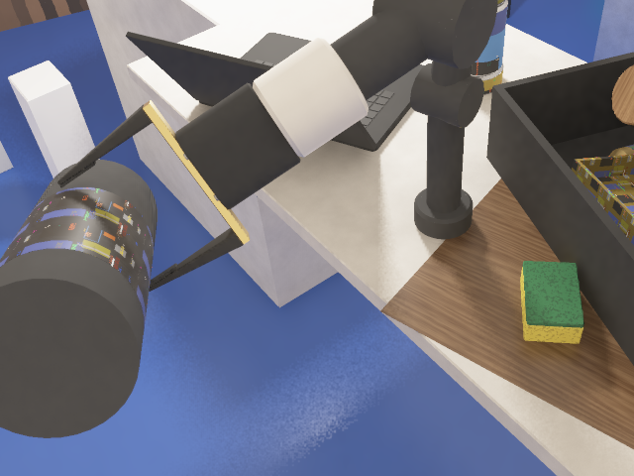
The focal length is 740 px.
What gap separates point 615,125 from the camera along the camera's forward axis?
1.06 meters

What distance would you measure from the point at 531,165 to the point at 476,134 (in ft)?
0.63

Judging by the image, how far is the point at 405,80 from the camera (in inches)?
46.71

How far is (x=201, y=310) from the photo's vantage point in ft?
6.79

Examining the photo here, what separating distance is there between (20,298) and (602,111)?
900mm

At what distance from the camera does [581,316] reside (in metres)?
0.80

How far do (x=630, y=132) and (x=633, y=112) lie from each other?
187 mm

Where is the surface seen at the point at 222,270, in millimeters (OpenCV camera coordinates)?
(-279, 95, 2172)

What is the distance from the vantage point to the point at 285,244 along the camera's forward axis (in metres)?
1.91

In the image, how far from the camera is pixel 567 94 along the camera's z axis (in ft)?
3.27

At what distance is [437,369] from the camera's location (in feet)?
6.10

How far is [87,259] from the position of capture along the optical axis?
1.242 feet

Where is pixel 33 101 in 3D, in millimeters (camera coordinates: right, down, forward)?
(-762, -366, 1973)

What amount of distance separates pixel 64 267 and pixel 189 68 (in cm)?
74.7

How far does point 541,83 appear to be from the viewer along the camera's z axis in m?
0.97

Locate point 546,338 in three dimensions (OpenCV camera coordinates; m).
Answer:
(0.253, 0.111, 0.816)

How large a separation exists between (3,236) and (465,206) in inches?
73.59
